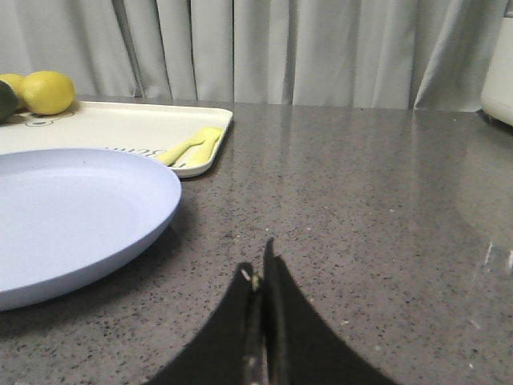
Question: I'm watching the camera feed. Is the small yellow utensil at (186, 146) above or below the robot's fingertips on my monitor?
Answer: Above

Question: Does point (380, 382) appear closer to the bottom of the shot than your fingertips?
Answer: Yes

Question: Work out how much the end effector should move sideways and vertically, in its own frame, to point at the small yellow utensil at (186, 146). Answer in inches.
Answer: Left by 3.5 inches, down by 2.3 inches

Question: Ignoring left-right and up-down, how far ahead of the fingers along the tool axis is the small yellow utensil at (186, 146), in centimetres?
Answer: About 37.7 centimetres

